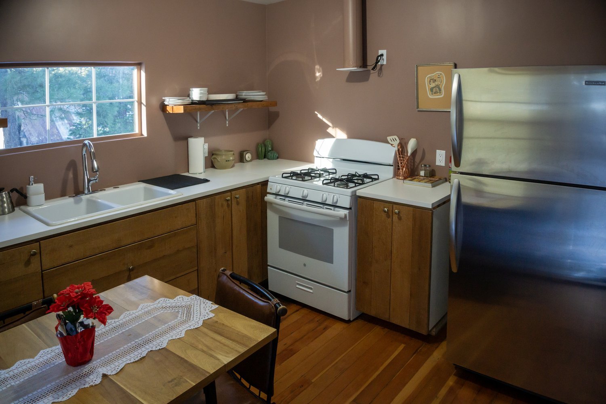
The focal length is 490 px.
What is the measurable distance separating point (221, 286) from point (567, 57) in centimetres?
239

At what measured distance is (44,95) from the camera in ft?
9.95

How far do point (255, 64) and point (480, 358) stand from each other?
2.98 meters

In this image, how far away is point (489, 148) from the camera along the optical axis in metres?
2.46

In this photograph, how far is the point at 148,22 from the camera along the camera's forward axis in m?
3.42

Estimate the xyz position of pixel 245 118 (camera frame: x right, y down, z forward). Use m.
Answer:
(-0.50, -0.73, 4.30)

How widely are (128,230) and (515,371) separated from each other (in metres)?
2.27

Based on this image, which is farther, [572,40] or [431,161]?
[431,161]

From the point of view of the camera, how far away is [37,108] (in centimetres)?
301

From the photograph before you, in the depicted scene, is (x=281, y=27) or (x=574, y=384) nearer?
(x=574, y=384)

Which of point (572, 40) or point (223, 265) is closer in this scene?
point (572, 40)

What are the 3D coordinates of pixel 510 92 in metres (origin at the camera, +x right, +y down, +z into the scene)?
(0.99, -0.52, 2.35)

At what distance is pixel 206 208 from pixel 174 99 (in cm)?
85

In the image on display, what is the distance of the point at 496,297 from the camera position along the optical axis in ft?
8.43

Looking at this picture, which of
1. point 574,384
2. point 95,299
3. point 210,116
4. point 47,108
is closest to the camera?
point 95,299

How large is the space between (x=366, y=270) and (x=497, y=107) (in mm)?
1386

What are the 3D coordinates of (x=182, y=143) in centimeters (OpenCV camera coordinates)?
(-93, -45, 381)

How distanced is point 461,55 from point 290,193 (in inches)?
58.5

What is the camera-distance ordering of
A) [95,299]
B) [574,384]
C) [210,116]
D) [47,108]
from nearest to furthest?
[95,299] → [574,384] → [47,108] → [210,116]

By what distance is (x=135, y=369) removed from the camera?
4.97 feet

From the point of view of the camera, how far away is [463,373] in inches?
112

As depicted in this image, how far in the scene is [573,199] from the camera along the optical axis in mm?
2268

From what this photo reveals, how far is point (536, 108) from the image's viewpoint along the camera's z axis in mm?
2297
